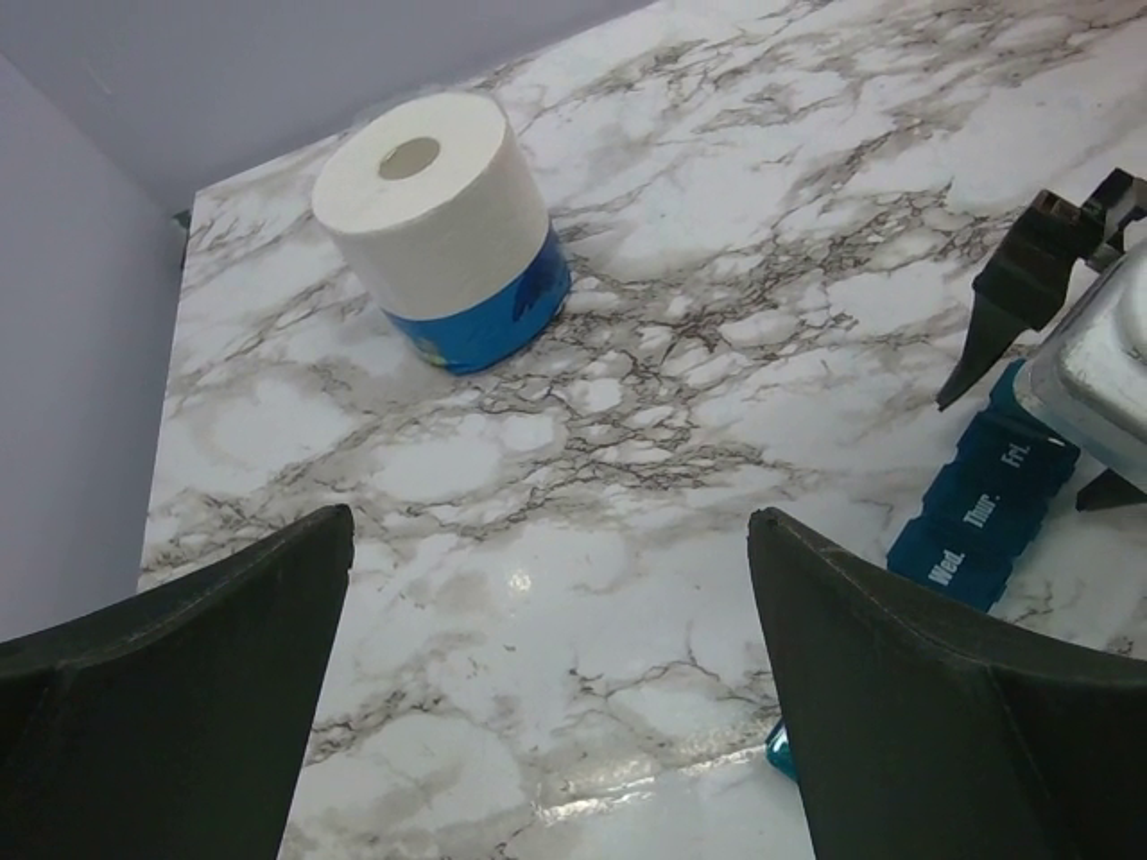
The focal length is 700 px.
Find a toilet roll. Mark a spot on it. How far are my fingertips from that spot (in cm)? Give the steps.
Where the fingertips would meet: at (548, 527), depth ≈ 14.9 cm
Toilet roll: at (439, 223), depth ≈ 32.9 cm
Ahead = object depth − fingertip depth = 32.9 − 14.9 = 18.0 cm
Right of the fingertips ≈ -5.9 cm
Down from the fingertips ≈ -12.0 cm
Total distance = √(ahead² + right² + down²) = √(18.0² + (-5.9)² + (-12.0)²) = 22.4 cm
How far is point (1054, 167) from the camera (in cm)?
37.1
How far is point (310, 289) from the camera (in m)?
0.494
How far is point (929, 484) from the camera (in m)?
0.308
